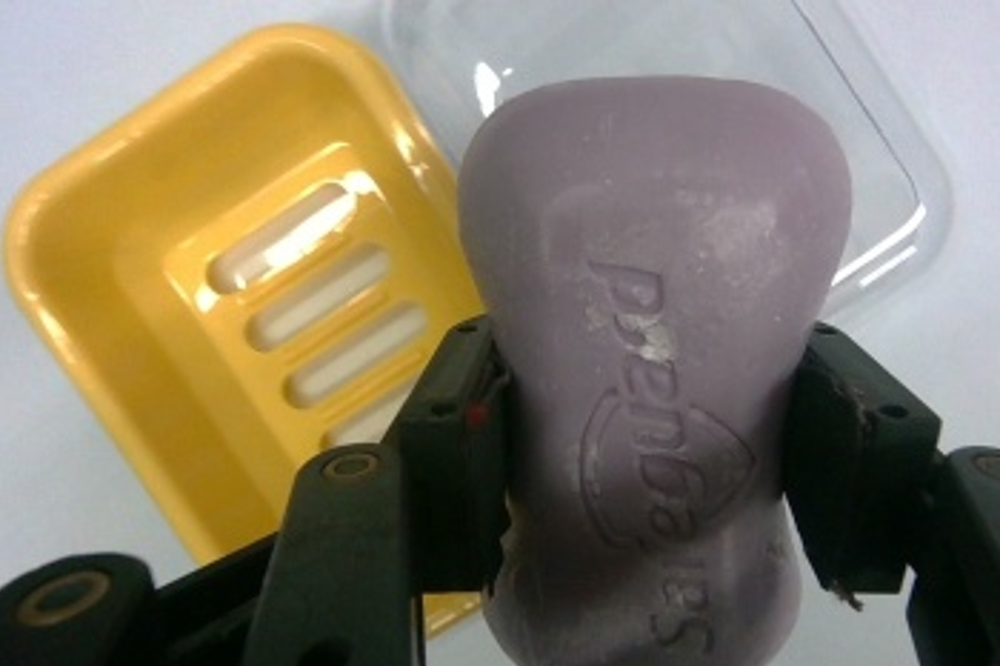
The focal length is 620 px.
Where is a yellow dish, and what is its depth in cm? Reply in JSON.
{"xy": [241, 275], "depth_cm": 15.5}
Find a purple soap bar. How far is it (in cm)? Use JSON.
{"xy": [655, 195], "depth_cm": 7.3}
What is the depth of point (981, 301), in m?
0.17
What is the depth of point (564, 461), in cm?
8.3
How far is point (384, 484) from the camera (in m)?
0.07
